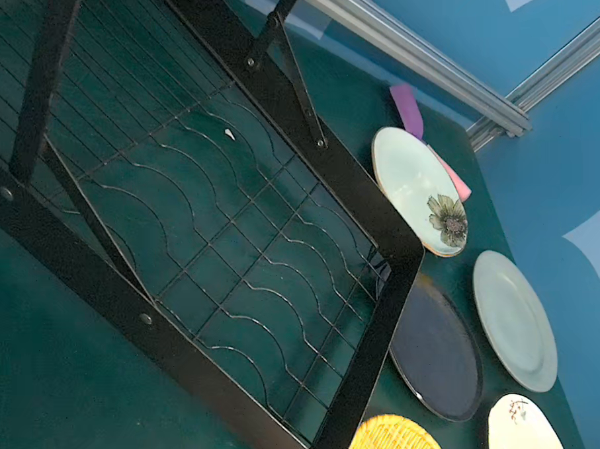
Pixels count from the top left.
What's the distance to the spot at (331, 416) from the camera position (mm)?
351 mm
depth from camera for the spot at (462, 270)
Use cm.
65.6 cm
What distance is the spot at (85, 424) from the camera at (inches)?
10.8 in
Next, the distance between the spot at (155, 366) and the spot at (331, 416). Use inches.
5.7 in
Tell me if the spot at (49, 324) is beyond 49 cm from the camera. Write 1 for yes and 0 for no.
0
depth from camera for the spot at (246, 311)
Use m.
0.377 m
